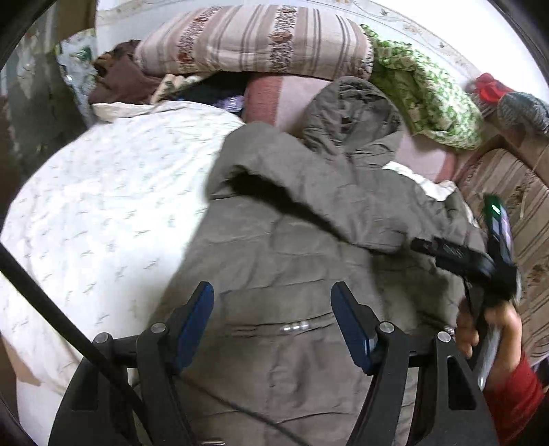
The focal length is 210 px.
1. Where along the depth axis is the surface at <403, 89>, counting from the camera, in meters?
0.471 m.
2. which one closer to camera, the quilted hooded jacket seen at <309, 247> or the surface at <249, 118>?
The quilted hooded jacket seen at <309, 247>.
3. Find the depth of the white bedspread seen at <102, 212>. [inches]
10.8 in.
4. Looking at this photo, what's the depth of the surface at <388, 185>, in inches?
17.1 in.
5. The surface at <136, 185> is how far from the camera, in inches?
13.1 in.
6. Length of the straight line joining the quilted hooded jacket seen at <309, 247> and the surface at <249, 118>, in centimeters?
49.6 cm.
